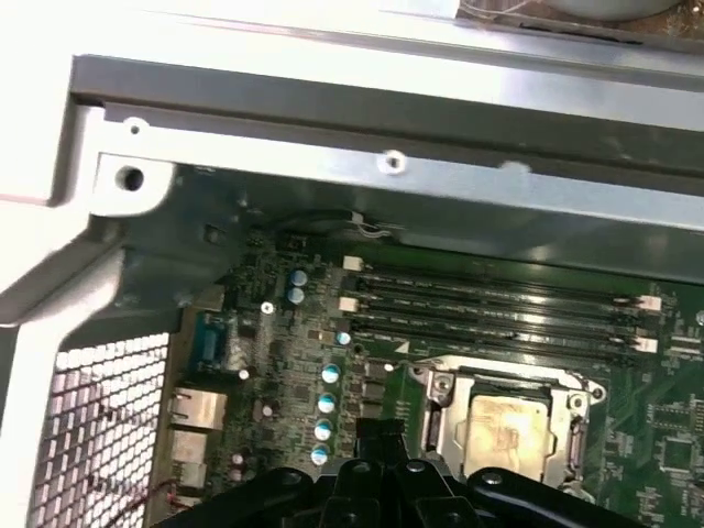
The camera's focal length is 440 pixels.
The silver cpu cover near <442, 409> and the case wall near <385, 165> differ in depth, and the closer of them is the case wall.
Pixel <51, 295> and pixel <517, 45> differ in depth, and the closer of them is pixel <51, 295>.
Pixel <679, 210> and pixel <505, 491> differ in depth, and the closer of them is pixel <679, 210>.
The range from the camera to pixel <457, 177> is 0.082 metres.
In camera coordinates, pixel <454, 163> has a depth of 0.082 metres.
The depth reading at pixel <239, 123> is 0.083 metres.
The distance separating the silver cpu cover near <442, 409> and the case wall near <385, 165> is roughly 0.169 metres.
